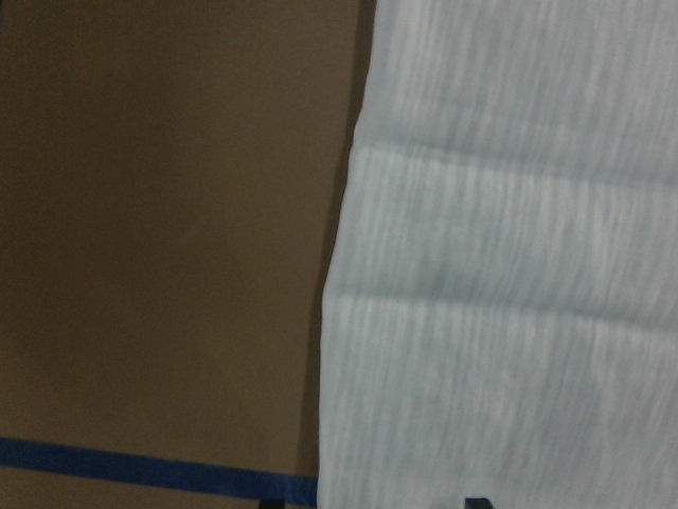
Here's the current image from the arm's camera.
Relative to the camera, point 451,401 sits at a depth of 15.2 cm.
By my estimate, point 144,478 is 15.6 cm from the camera.
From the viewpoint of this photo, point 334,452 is 15.4 cm away.
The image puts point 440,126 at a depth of 14.3 cm.
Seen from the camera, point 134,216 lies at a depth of 14.8 cm.
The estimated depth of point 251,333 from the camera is 15.1 cm.
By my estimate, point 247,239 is 14.8 cm from the camera.
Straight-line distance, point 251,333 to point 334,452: 4.6 cm.
